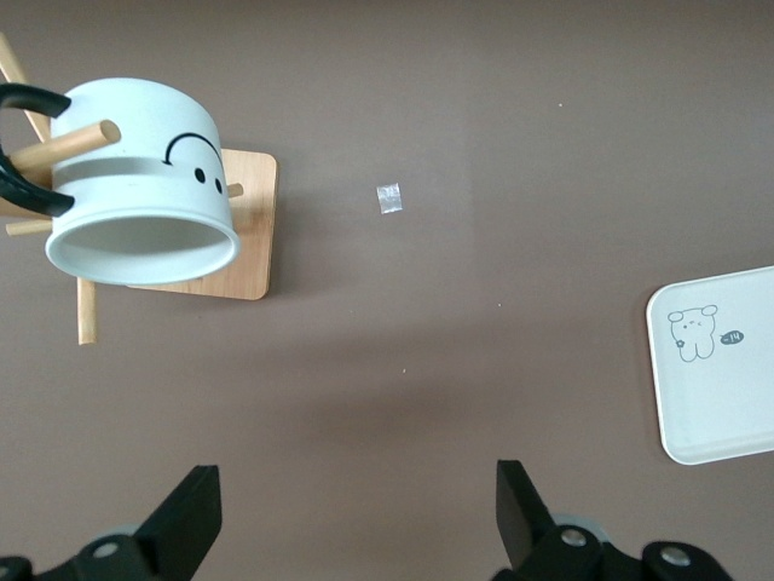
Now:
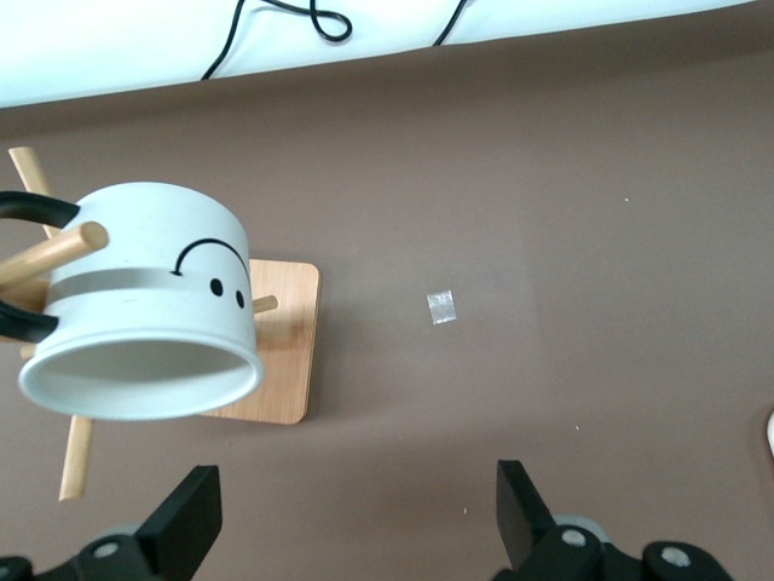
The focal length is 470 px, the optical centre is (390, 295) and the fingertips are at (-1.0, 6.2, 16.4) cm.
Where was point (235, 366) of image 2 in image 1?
[216, 241]
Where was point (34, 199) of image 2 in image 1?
[31, 91]
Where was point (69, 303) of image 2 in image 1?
[81, 185]
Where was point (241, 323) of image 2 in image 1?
[220, 205]
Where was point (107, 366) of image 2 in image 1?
[113, 239]
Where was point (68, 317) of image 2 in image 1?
[82, 197]
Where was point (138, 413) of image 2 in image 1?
[135, 279]
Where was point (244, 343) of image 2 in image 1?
[225, 221]
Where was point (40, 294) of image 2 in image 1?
[48, 176]
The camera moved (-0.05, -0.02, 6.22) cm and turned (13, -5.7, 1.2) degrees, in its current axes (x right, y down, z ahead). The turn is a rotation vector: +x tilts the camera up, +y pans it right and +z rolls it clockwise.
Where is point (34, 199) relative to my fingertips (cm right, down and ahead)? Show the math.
In image 1: (31, 91)
Lens distortion: small
Without the rotation = (31, 91) rotated by (-13, 5.7, -1.2) degrees = (117, 223)
Shift in x = 117 − 34 = 83 px
Pixels from centre = 117 − 390 = -273 px
Depth = (focal length × move right − pixels from centre × move ahead) / shift = (470 × (-0.05) − (-273) × 6.22) / 83 = (-23.5 − (-1698.06)) / 83 = 1674.56 / 83 = 20.2 cm
Right of the camera ≈ -15.5 cm
Down from the camera ≈ -4.2 cm
From the fingertips = (right, down, depth) − fingertips = (-15.5, -4.2, 20.2) − (-1.0, 6.2, 16.4) = (-14.5, -10.4, 3.8) cm
Between the fingers? no
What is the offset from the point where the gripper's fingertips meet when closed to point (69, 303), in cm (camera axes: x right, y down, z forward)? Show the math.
In image 1: (81, 185)
Lens distortion: small
Without the rotation = (81, 185) rotated by (-13, 5.7, -1.2) degrees = (149, 302)
Shift in x = 149 − 69 = 80 px
Pixels from centre = 149 − 390 = -241 px
Depth = (focal length × move right − pixels from centre × move ahead) / shift = (470 × (-0.05) − (-241) × 6.22) / 80 = (-23.5 − (-1499.02)) / 80 = 1475.52 / 80 = 18.4 cm
Right of the camera ≈ -12.7 cm
Down from the camera ≈ 0.3 cm
From the fingertips = (right, down, depth) − fingertips = (-12.7, 0.3, 18.4) − (-1.0, 6.2, 16.4) = (-11.7, -5.9, 2.0) cm
Between the fingers? no
